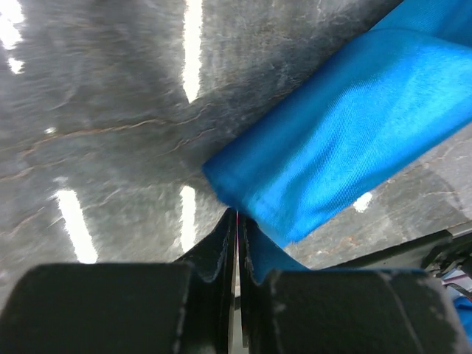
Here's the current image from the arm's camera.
Find the left/right offset of the blue napkin seen at x=392, y=94 relative to the tips of the gripper. A rough figure will do.
0.06 m to the right or so.

Along the gripper's axis, how far is the blue napkin seen at x=392, y=94 ahead of the jaws? A rough figure will do.
0.02 m in the pointing direction.

